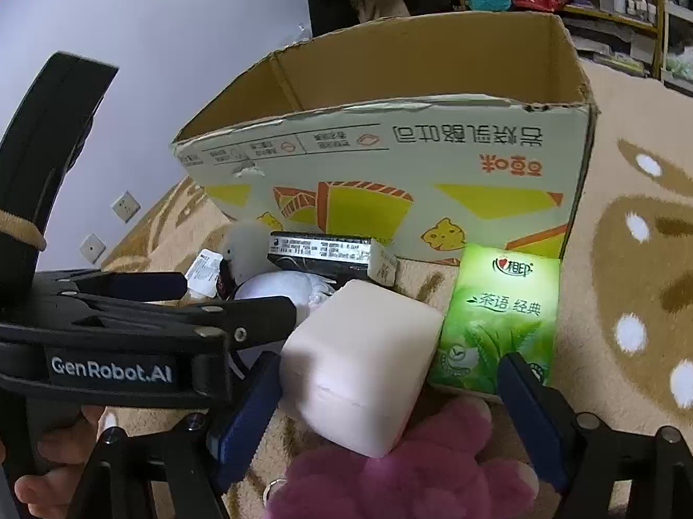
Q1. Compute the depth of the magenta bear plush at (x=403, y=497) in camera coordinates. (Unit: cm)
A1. around 9.4 centimetres

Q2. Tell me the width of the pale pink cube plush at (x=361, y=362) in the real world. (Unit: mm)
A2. around 50 millimetres

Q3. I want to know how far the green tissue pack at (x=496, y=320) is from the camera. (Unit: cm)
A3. around 13.5 centimetres

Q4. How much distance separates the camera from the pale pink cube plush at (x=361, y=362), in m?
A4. around 0.104 metres

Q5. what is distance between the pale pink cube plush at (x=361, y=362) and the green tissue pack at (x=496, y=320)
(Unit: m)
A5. around 0.065 metres

